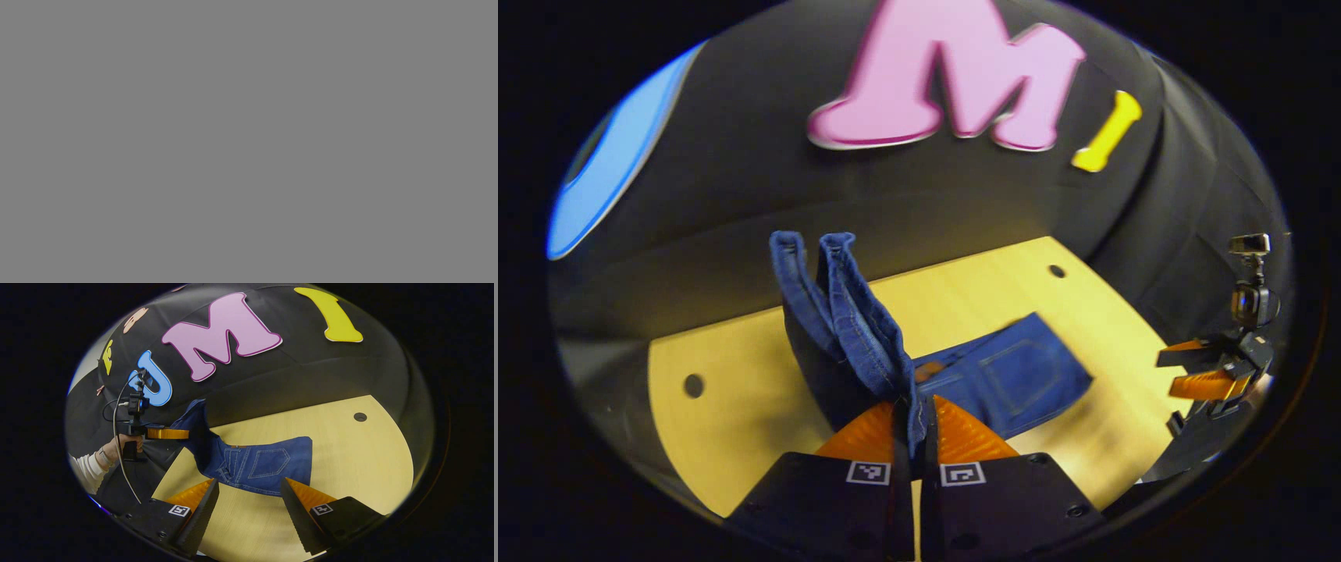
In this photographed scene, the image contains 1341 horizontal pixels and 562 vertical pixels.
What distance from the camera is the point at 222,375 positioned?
0.402m

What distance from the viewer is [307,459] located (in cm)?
28.3

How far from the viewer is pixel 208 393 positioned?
478mm

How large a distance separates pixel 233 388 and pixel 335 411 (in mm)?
401

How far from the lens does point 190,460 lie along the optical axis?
23.52 inches

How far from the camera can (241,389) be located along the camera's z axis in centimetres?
44.7

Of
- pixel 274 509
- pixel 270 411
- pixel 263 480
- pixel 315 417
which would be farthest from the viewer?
pixel 270 411

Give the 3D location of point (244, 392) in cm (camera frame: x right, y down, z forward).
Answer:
(-1.2, -14.1, 45.8)

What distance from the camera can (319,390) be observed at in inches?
15.19

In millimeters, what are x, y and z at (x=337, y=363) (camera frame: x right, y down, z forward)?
(296, -227, 275)

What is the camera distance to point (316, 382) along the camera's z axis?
0.360 m

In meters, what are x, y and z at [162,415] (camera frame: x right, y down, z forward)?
(-0.497, -0.067, 0.598)

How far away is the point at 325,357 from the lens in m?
0.274

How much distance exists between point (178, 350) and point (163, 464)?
3.417 ft

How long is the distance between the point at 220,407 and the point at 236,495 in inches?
16.16

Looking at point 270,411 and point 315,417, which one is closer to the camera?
point 315,417

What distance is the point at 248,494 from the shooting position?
0.291m

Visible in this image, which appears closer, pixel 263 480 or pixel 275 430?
pixel 263 480

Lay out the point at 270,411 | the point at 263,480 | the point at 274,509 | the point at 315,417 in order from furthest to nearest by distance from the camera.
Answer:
1. the point at 270,411
2. the point at 315,417
3. the point at 263,480
4. the point at 274,509

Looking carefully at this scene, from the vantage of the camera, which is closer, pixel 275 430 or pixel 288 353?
pixel 288 353

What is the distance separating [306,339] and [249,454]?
1.476ft

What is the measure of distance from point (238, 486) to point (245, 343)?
1.562 ft

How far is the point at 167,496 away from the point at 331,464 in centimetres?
71.3
